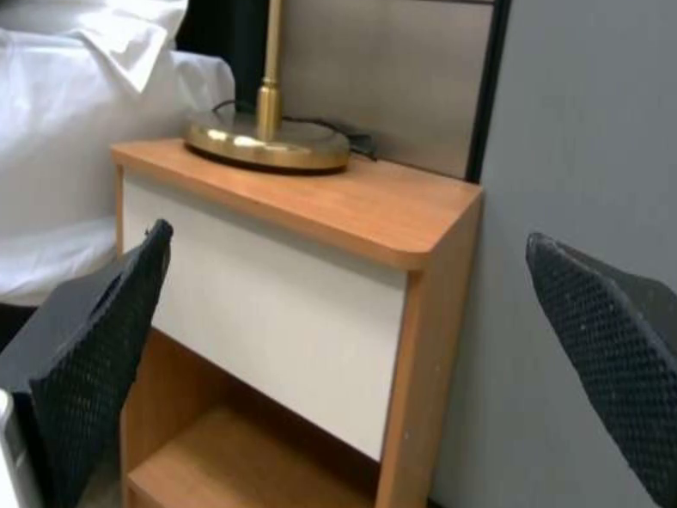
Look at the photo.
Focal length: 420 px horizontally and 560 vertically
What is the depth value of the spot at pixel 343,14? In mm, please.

The depth is 631 mm.

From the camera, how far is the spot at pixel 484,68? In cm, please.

Looks like 55.6 cm.

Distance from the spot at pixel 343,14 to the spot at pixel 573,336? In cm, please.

Best guess: 59.8 cm.

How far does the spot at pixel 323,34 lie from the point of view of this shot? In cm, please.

I'd say 65.2 cm.

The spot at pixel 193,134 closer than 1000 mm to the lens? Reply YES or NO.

YES.

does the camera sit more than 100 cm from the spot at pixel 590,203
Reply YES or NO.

NO.

